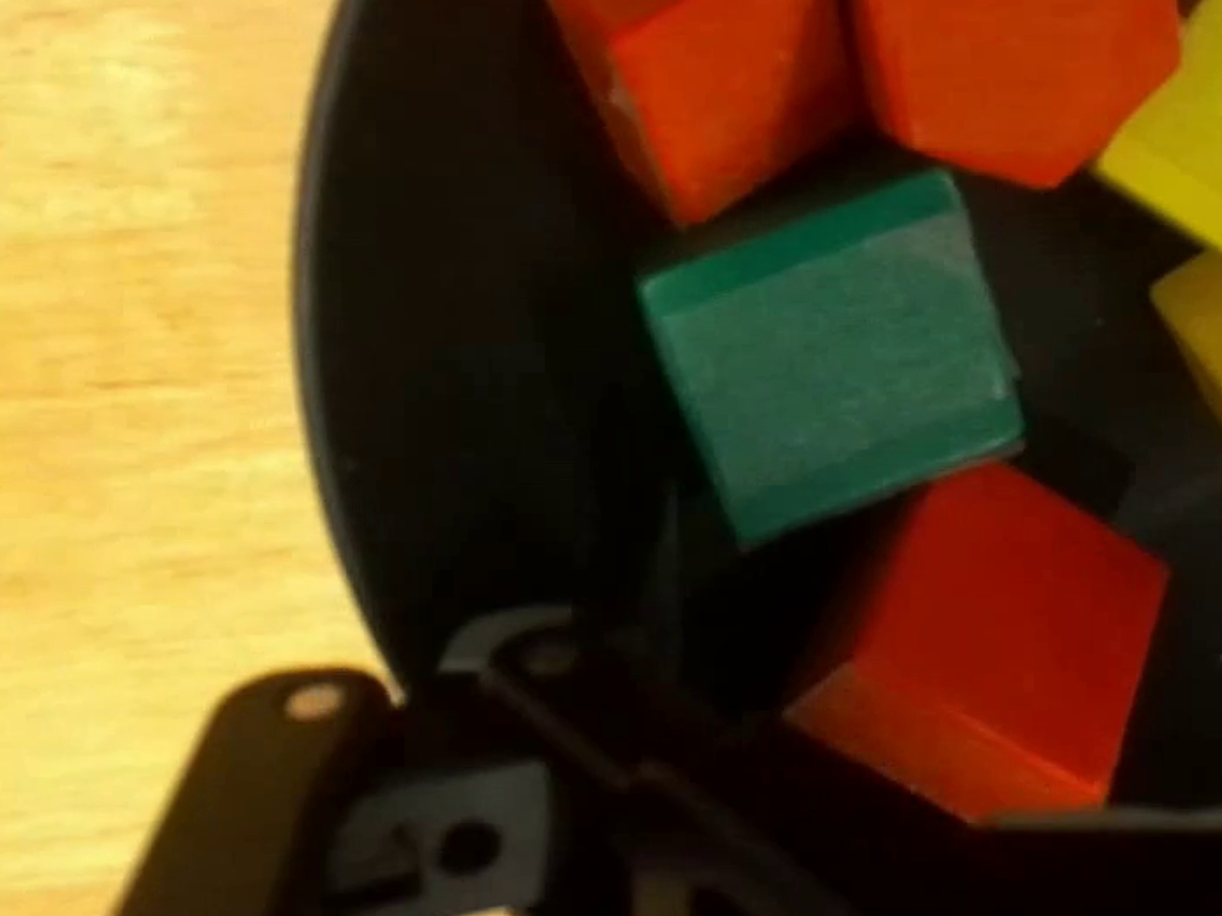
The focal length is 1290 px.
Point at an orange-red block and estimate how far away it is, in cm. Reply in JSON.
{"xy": [709, 48], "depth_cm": 14.1}
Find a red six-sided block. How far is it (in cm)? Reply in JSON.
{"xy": [1020, 30], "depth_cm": 14.3}
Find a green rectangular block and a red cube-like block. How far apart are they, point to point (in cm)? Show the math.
Green rectangular block: at (832, 364), depth ≈ 15.2 cm
Red cube-like block: at (1025, 626), depth ≈ 16.2 cm
Gap in the image plane ≈ 4.1 cm
Depth gap = 16.2 − 15.2 = 1.0 cm
Distance = √(gap in the image plane² + depth gap²) = √(4.1² + 1.0²) = 4.2 cm
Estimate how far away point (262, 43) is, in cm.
17.1
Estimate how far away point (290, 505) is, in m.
0.192
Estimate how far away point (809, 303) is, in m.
0.149
